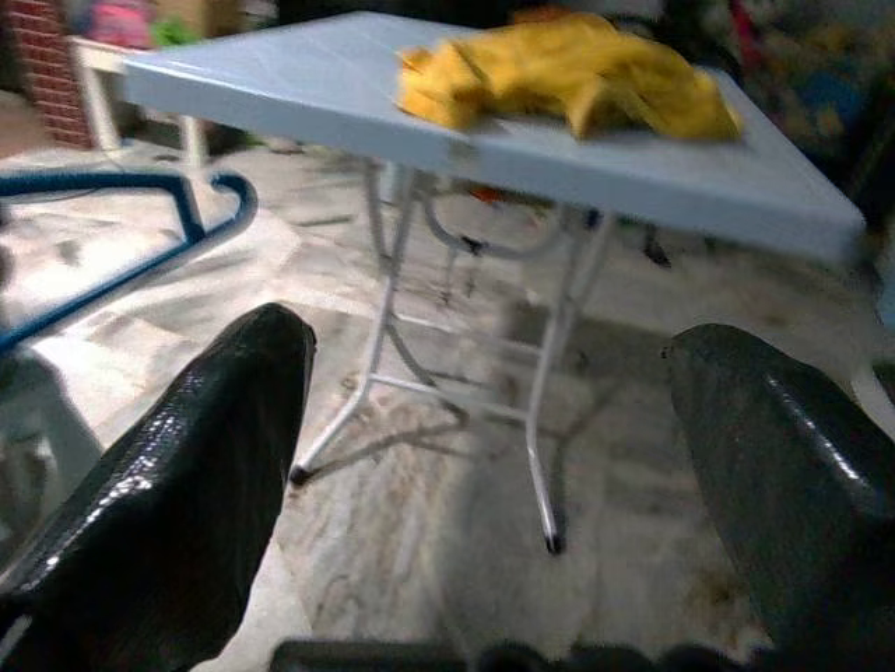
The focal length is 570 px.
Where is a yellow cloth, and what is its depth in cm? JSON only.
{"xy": [589, 73], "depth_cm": 58.8}
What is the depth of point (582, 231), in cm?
100.4
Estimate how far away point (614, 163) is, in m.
0.530
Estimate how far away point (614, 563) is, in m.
1.009
